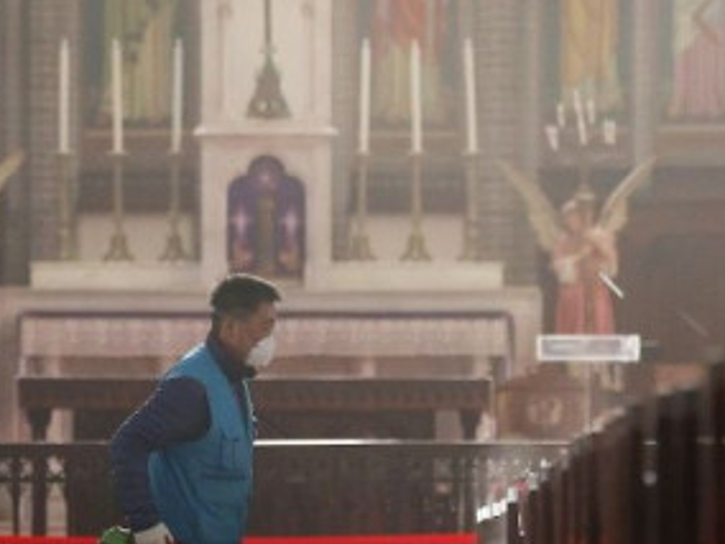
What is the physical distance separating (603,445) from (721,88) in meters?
32.9

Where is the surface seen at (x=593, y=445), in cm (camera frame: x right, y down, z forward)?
(51, 38, 1290)

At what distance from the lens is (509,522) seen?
747 inches

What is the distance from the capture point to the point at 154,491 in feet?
57.5

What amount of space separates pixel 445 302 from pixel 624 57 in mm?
8643

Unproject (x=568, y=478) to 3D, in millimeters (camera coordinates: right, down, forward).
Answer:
(500, 504, 14244)

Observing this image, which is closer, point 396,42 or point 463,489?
point 463,489

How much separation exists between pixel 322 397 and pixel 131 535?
55.8 feet

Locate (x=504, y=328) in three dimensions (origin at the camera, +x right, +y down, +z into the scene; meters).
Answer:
(0.90, 0.36, 37.13)

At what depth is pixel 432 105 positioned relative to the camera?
46114mm

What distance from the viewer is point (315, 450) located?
2896 cm

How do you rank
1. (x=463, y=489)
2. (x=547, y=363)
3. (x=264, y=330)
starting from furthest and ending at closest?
(x=547, y=363), (x=463, y=489), (x=264, y=330)

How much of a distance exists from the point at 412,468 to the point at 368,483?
0.26 metres

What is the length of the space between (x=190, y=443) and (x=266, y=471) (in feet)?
38.4

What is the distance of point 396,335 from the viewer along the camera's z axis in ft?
122

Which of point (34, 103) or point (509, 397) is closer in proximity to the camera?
point (509, 397)

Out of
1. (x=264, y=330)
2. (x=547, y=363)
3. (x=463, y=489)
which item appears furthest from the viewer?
(x=547, y=363)

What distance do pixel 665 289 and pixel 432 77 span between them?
279 cm

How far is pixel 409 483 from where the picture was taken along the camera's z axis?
29.1 m

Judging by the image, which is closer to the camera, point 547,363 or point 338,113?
point 547,363

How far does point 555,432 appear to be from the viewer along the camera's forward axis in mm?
32807

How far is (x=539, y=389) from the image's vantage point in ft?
107

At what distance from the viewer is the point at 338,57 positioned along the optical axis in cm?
4605
